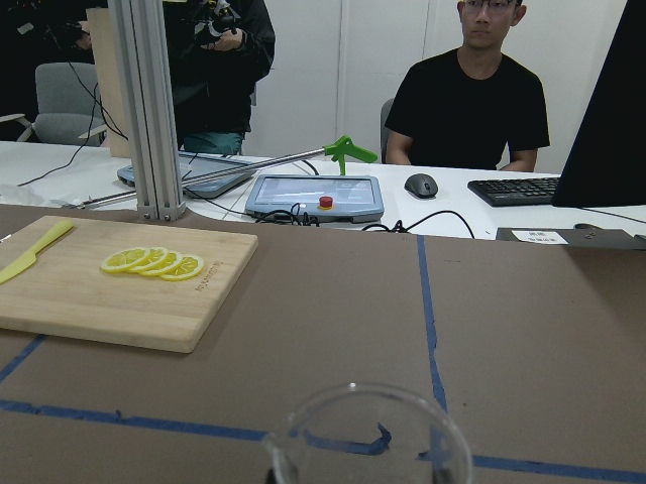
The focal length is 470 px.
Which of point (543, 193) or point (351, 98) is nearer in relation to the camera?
point (543, 193)

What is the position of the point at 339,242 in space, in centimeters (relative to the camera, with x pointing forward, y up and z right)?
(68.3, -0.3, 2.3)

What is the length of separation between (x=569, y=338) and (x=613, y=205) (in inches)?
14.37

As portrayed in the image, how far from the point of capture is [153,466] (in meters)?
0.346

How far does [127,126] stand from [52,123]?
2.078 meters

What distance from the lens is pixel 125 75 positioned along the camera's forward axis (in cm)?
62.7

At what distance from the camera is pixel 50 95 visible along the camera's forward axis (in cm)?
238.1

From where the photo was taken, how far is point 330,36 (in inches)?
93.64

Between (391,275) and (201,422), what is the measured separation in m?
0.306

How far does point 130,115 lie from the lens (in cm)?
65.1

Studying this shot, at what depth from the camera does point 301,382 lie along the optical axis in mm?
428

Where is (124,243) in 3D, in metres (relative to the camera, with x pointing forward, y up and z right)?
(0.624, -0.004, -0.267)

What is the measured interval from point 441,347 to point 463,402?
7.5 cm

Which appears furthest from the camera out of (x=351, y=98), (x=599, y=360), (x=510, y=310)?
(x=351, y=98)

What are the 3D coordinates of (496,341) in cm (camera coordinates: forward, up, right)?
(48.8, -10.6, 18.0)

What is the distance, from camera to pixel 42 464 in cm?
34.5

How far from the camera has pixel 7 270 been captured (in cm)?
54.8

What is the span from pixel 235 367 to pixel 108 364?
0.394ft

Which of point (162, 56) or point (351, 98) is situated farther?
point (351, 98)

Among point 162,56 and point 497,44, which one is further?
point 497,44

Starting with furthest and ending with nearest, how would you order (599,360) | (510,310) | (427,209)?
(427,209)
(510,310)
(599,360)

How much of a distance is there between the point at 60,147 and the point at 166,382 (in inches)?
51.07

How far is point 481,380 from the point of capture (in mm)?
436
